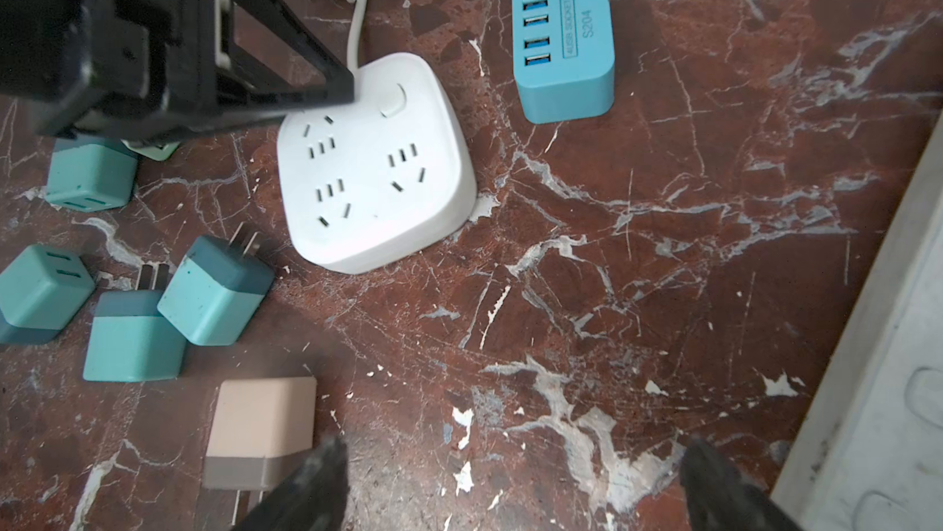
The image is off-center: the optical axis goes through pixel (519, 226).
From the gripper's fingertips, what is the position of the blue power strip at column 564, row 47, in mm? Axes: x right, y down, z forward. (28, -137, 95)
Where does the white square socket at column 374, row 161 lie, in mm, relative to the point between the gripper's closed fingertips? Use camera axes x right, y down, z forward. (-68, -86, 103)
